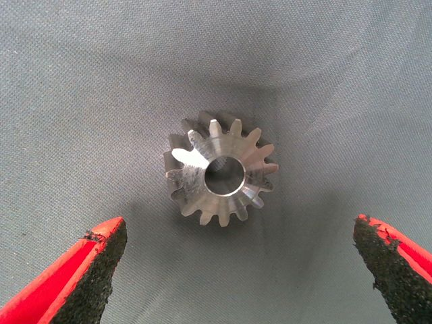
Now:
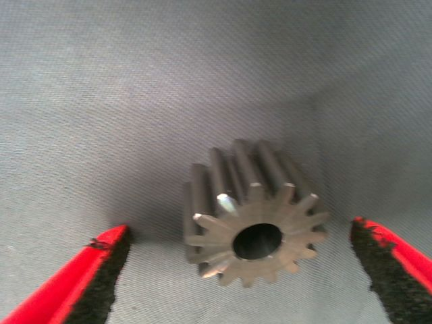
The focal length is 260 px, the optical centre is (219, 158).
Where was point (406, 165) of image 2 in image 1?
[337, 163]
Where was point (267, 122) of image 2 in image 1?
[241, 101]
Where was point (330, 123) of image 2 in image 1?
[285, 114]
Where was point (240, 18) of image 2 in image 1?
[234, 25]
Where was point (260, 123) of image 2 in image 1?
[236, 101]
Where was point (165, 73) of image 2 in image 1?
[178, 47]
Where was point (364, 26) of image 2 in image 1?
[310, 51]
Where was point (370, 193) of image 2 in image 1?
[311, 182]
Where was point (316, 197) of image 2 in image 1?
[271, 144]
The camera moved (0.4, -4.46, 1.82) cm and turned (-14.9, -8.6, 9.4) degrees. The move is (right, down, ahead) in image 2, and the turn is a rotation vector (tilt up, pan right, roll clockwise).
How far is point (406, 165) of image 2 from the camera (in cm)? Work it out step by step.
In image 1: (337, 163)
Lens distortion: small
With the camera's turn undone = (337, 163) rotated by (14.9, 8.6, -9.4) degrees = (387, 66)
Shift in y = 66 − 165 = -99 px
Pixels from centre = 66 − 158 = -92 px
Depth = (focal length × move down − pixels from centre × move ahead) / shift = (260 × (-4.46) − (-92) × 1.82) / (-99) = (-1159.6 − (-167.44)) / (-99) = -992.16 / (-99) = 10.0 cm
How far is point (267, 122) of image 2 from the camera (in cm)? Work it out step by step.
In image 1: (241, 101)
Lens distortion: small
With the camera's turn undone = (241, 101) rotated by (14.9, 8.6, -9.4) degrees = (269, 15)
Shift in y = 15 − 122 = -107 px
Pixels from centre = 15 − 158 = -143 px
Depth = (focal length × move down − pixels from centre × move ahead) / shift = (260 × (-4.46) − (-143) × 1.82) / (-107) = (-1159.6 − (-260.26)) / (-107) = -899.34 / (-107) = 8.4 cm
